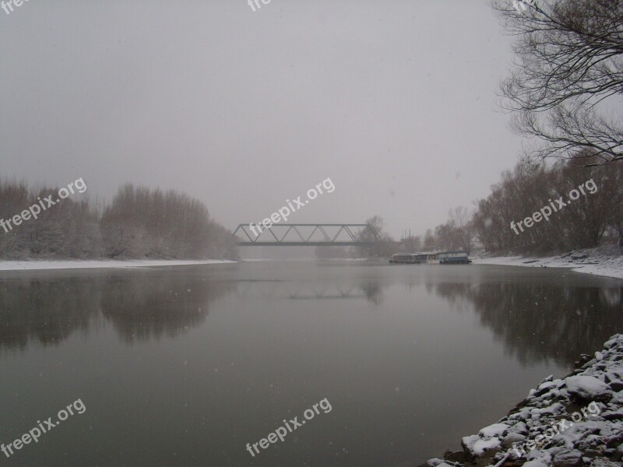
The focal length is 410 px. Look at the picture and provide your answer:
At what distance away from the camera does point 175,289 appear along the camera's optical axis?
62.6ft

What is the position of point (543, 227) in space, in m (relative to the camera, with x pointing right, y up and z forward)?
(29.84, 0.75, 52.22)

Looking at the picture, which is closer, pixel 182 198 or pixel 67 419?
pixel 67 419

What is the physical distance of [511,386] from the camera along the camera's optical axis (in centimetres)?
570

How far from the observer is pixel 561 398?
457 cm

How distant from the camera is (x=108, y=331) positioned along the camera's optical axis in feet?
30.5

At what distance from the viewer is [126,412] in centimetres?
480

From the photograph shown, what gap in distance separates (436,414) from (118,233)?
58141 millimetres

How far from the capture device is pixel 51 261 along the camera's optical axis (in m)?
45.6

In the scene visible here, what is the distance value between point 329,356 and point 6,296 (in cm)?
1490

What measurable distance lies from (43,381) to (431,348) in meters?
6.49

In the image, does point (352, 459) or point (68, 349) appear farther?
point (68, 349)

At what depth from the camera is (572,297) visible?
15000 mm

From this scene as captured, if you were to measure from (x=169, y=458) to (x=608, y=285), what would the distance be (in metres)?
22.6

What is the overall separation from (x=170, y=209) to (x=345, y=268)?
122 feet

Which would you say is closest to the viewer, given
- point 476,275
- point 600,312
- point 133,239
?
point 600,312

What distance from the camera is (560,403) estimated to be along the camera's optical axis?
14.3 feet

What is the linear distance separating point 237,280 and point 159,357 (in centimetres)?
1995

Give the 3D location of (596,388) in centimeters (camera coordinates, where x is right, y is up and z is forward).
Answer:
(304, -166, 433)

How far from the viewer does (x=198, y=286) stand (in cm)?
2172

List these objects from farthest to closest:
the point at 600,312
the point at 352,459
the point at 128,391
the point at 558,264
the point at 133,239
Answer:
the point at 133,239, the point at 558,264, the point at 600,312, the point at 128,391, the point at 352,459

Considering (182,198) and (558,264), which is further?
(182,198)

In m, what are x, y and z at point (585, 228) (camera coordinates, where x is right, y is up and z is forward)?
(30.43, 0.56, 45.06)
